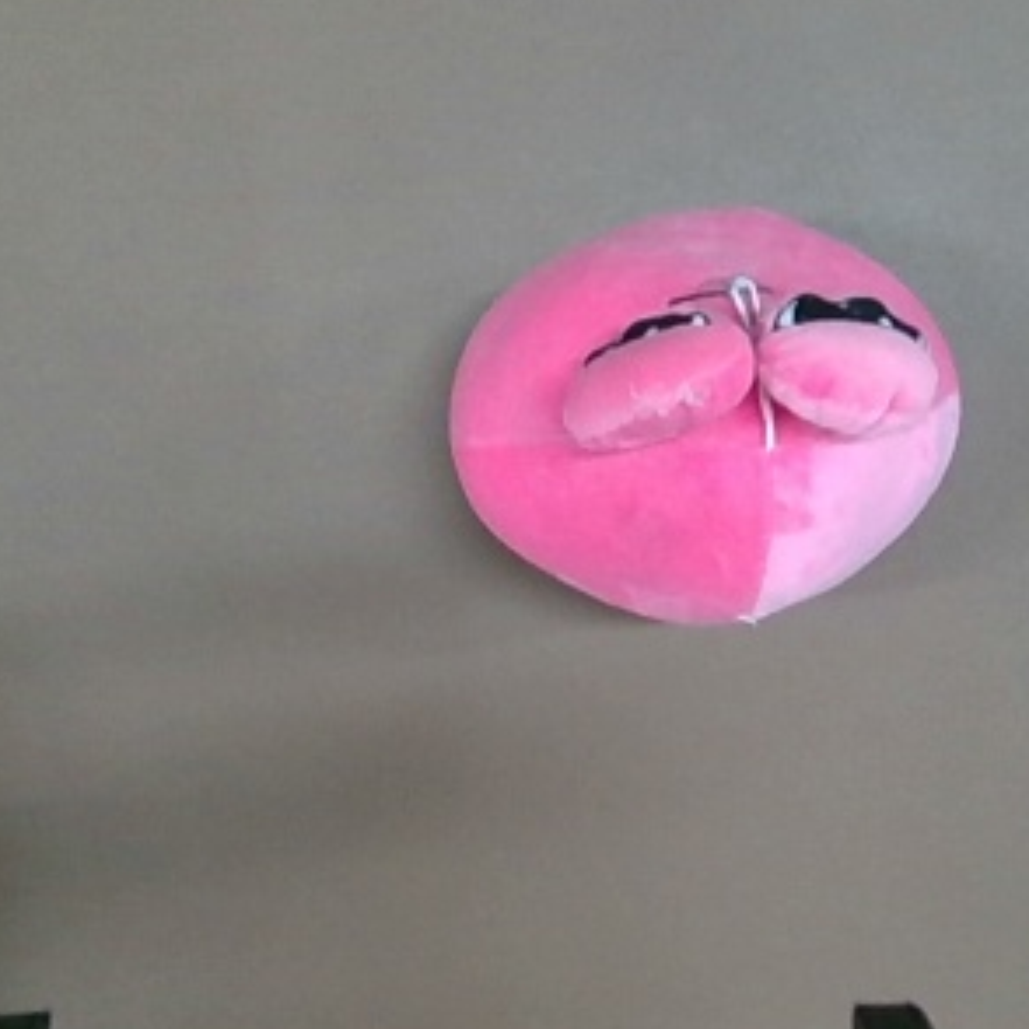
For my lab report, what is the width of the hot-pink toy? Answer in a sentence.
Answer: The width of the hot-pink toy is 17.2 cm.
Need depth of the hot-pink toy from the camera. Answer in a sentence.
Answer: Looking through the camera, the hot-pink toy is about 40.9 cm away.
